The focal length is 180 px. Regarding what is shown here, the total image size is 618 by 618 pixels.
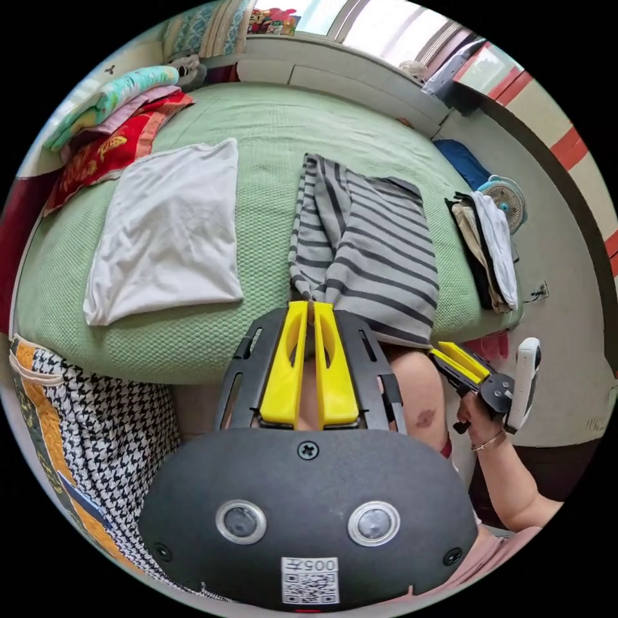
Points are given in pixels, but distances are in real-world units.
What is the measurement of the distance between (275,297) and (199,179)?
0.959ft

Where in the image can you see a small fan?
(508, 196)

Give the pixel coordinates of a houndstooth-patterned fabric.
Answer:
(96,412)

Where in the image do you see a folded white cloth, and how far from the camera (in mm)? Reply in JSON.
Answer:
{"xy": [170, 231], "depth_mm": 241}

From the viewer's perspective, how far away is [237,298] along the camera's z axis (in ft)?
0.89

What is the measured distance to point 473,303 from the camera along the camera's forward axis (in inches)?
17.49

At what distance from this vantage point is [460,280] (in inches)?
17.46

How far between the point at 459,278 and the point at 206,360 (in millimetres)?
683

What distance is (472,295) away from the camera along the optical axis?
45.1 cm

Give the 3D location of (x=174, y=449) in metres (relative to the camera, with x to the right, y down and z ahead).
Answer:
(-0.551, 0.548, 0.468)

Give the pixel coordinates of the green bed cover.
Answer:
[270, 123]

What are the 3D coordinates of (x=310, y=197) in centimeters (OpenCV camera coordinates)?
(-0.1, -24.6, 34.4)

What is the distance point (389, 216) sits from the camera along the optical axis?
37.1cm

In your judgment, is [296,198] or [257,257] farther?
[296,198]

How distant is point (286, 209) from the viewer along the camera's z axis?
1.088 ft

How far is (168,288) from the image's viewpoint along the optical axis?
0.781 ft

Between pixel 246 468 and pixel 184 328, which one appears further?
pixel 184 328

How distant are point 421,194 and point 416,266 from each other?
42.2 centimetres

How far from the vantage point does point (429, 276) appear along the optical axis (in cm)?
35.5

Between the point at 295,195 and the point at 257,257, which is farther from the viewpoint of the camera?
the point at 295,195

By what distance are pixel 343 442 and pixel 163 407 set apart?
747 mm
